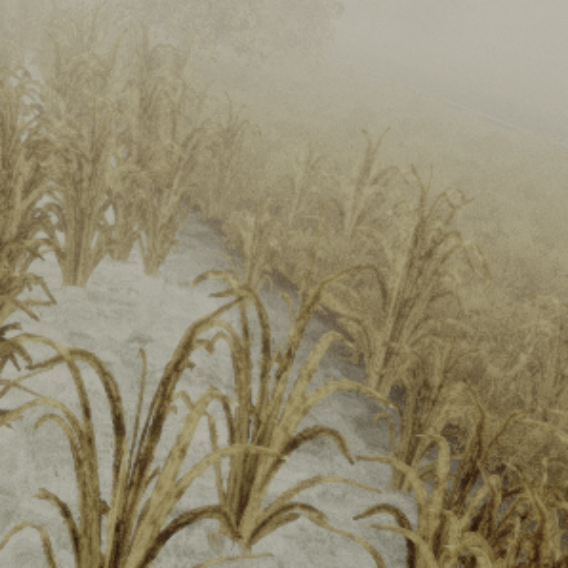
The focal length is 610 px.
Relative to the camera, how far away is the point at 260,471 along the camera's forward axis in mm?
3452

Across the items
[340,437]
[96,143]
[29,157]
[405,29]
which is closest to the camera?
[340,437]

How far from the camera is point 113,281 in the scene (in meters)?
5.91

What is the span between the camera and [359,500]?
14.5 feet

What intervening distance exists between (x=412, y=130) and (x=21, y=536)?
11.5 metres

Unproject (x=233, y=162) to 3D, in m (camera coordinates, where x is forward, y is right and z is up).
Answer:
(7.31, -0.63, 1.50)

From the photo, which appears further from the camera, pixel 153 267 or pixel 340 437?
pixel 153 267

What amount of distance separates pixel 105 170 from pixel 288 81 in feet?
39.3

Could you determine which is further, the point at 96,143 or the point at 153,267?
the point at 153,267

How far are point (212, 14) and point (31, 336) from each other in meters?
13.9

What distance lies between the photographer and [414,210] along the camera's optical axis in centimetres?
524

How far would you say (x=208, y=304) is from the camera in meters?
5.99

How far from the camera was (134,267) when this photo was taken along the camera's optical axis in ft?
20.4

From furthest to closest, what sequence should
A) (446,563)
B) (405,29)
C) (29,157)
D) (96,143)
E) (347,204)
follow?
(405,29) > (347,204) > (96,143) > (29,157) > (446,563)

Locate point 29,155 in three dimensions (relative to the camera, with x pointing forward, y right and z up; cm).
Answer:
(428, -191, 96)

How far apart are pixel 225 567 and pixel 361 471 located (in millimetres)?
1281

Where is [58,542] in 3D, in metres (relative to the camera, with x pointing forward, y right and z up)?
(3.55, -1.26, -1.39)

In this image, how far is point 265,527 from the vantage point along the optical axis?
359 centimetres

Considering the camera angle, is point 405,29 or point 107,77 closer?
point 107,77

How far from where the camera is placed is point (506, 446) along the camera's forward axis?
15.8 feet

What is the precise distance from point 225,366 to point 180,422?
0.78m

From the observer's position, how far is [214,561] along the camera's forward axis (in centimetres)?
276

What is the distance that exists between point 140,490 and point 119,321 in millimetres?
3084
